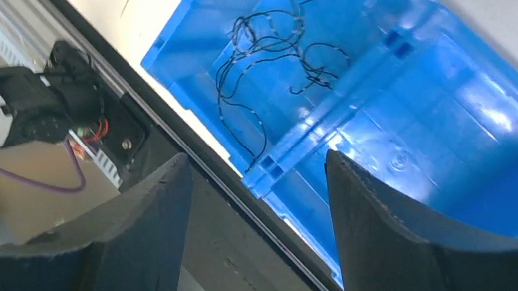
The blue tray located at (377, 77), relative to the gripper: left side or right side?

Confirmed: right.

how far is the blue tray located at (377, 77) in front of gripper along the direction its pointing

0.107m.

